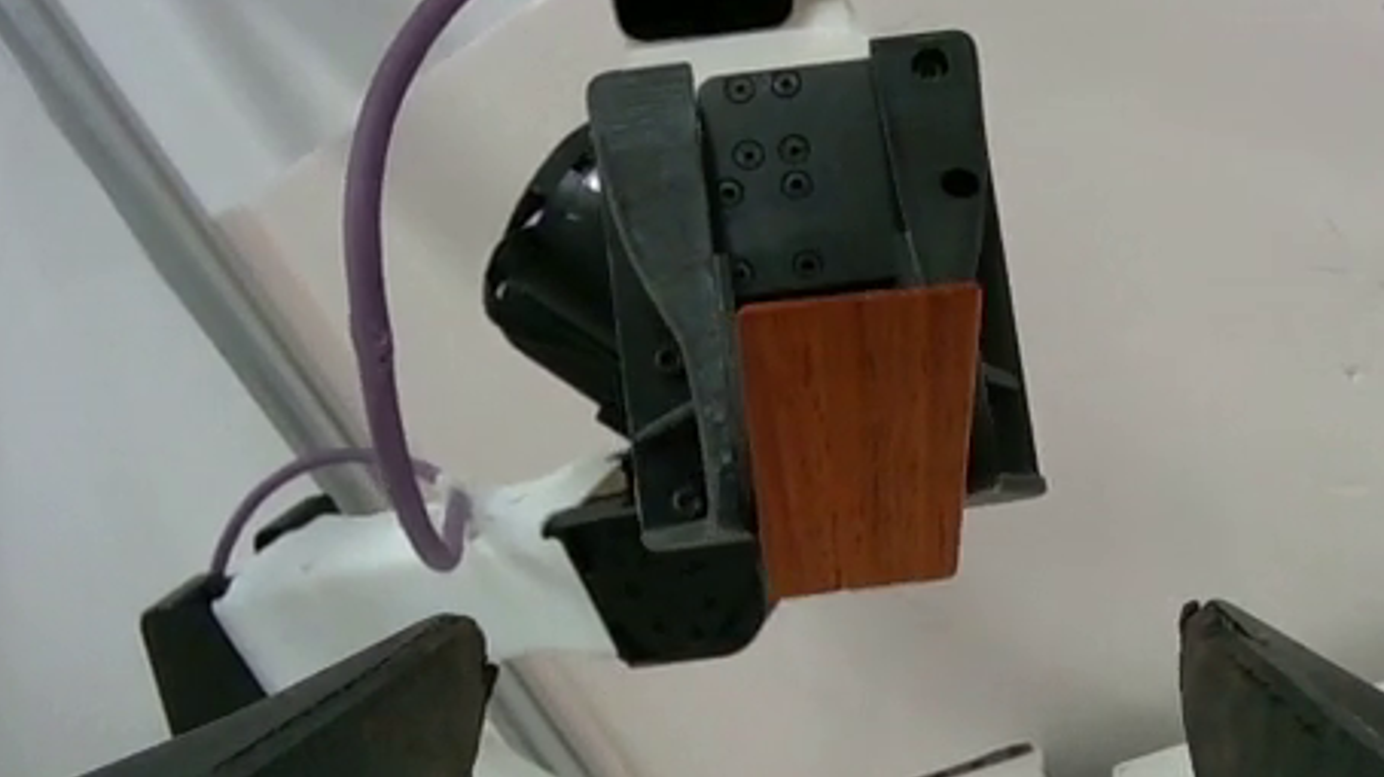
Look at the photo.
Q: is the block over 2 inches wide
Answer yes or no.
A: No
